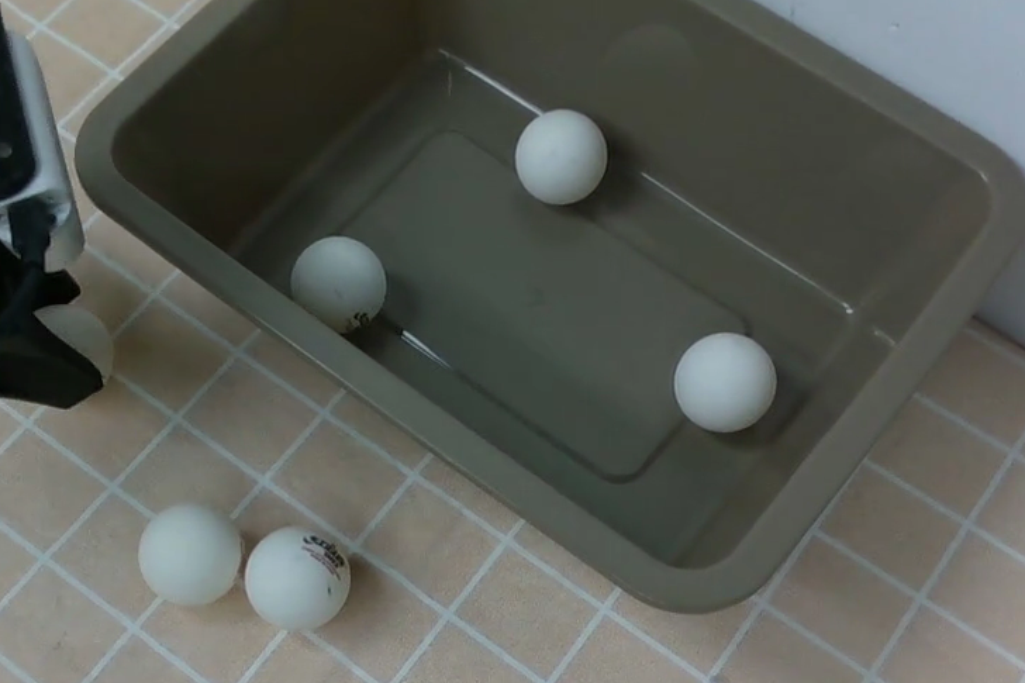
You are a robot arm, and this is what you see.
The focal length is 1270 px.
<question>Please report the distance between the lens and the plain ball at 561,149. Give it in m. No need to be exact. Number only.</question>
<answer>0.55</answer>
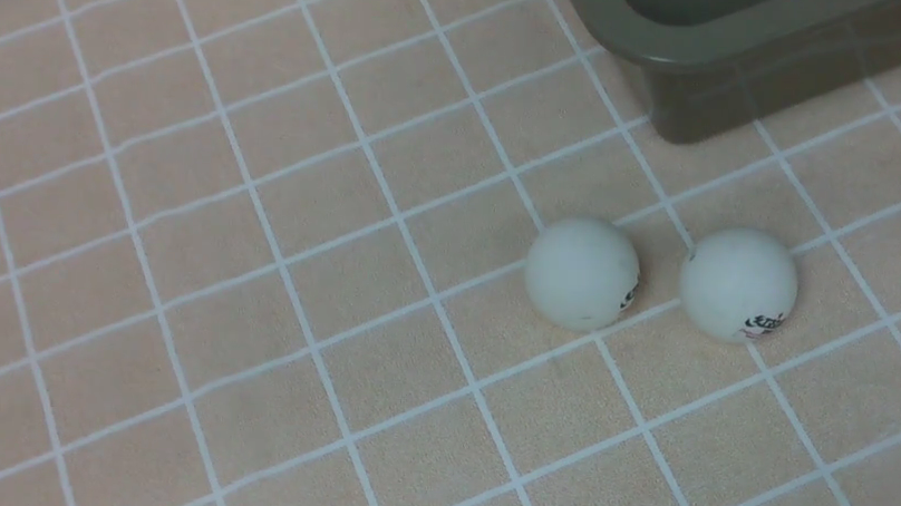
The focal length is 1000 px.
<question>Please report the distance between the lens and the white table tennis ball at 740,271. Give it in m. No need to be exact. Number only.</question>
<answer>0.33</answer>
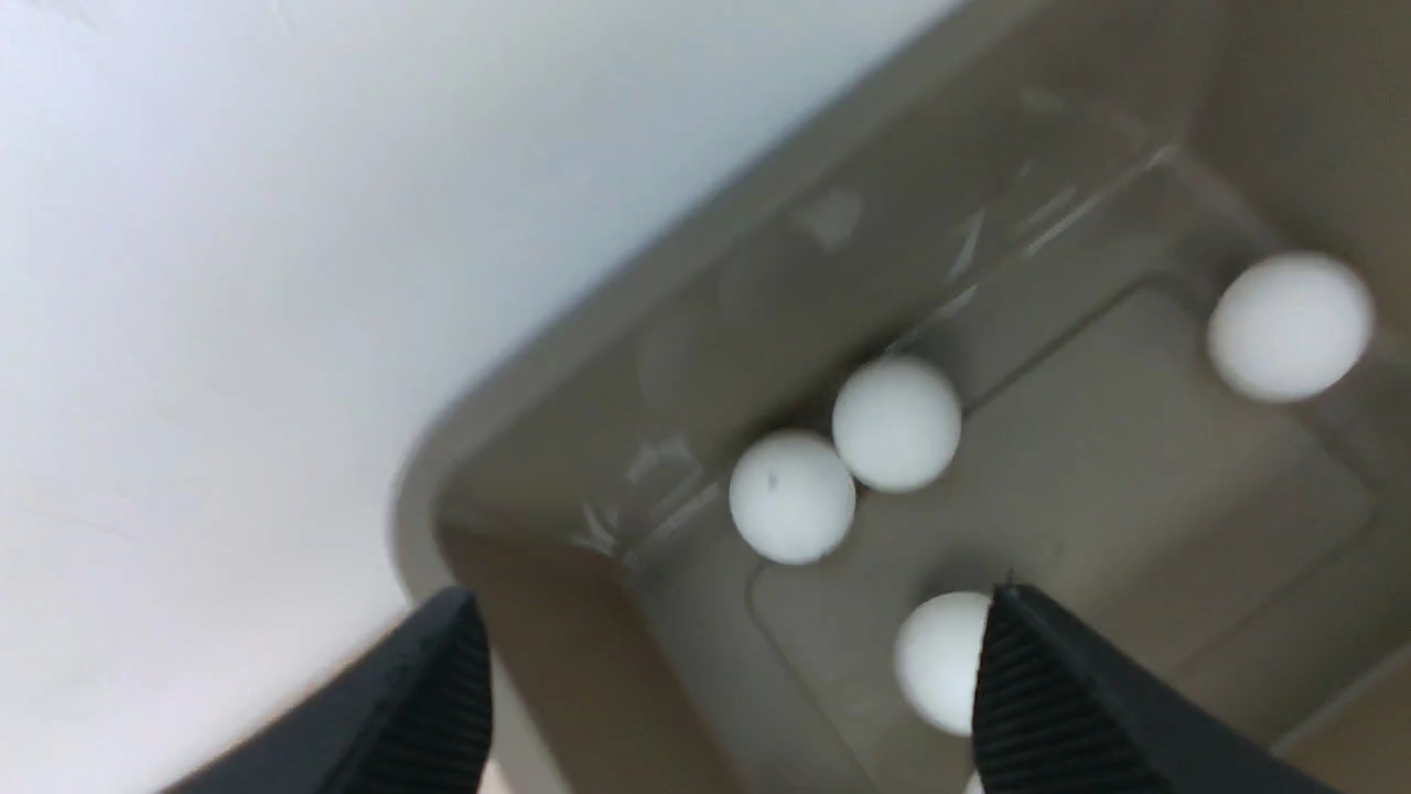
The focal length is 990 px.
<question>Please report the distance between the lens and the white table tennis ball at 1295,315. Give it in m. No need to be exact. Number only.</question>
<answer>0.29</answer>
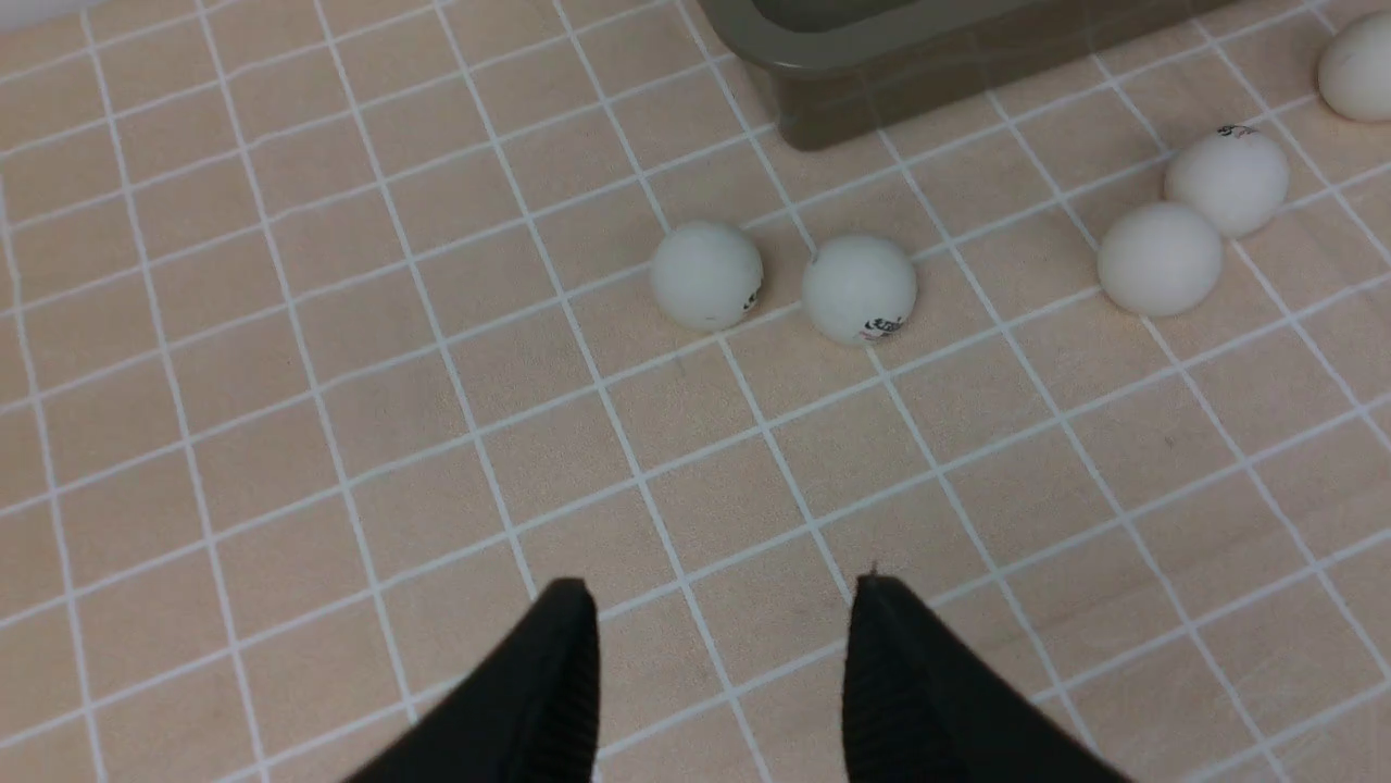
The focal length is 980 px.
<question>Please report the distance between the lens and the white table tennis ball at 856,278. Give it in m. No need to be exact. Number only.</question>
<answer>0.33</answer>
